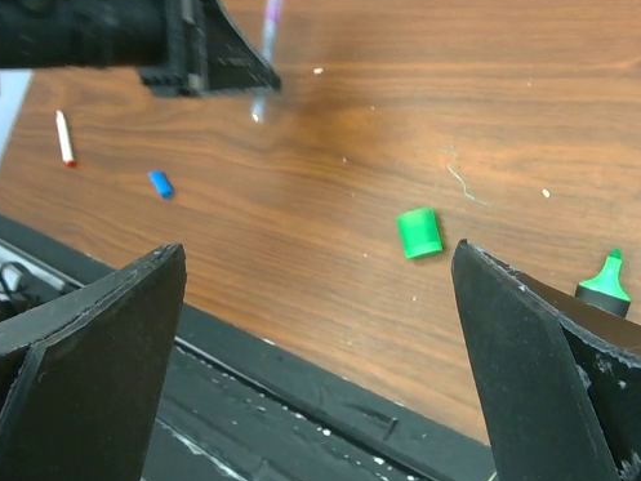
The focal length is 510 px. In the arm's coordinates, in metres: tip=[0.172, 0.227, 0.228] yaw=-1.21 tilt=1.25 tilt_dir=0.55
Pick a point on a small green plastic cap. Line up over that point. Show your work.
Small green plastic cap: pixel (418, 225)
Where the gripper would land: (487, 315)
Error right in the image ≈ -0.036 m
Error up in the image ≈ 0.061 m
Image right, in the arm's axes = (cos(yaw), sin(yaw)) = (cos(-1.21), sin(-1.21)) = (0.353, -0.936)
Image up, in the arm's axes = (-sin(yaw), cos(yaw)) = (0.936, 0.353)
Move = error right × image right + error up × image up = -0.036 × (0.353, -0.936) + 0.061 × (0.936, 0.353) = (0.044, 0.055) m
Target = tip + move = (0.172, 0.227) + (0.044, 0.055) = (0.216, 0.282) m
Length of the move = √(0.044² + 0.055²) = 0.070 m
Lined up before moving (within 0.02 m)? 0.070 ≥ 0.02, so no
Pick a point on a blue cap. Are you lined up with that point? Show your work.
Blue cap: pixel (160, 181)
Where the gripper would land: (487, 315)
Error right in the image ≈ -0.293 m
Error up in the image ≈ 0.141 m
Image right, in the arm's axes = (cos(yaw), sin(yaw)) = (cos(-1.21), sin(-1.21)) = (0.353, -0.936)
Image up, in the arm's axes = (-sin(yaw), cos(yaw)) = (0.936, 0.353)
Move = error right × image right + error up × image up = -0.293 × (0.353, -0.936) + 0.141 × (0.936, 0.353) = (0.029, 0.324) m
Target = tip + move = (0.172, 0.227) + (0.029, 0.324) = (0.201, 0.551) m
Length of the move = √(0.029² + 0.324²) = 0.325 m
Lined up (within 0.02 m)? 0.325 ≥ 0.02, so no
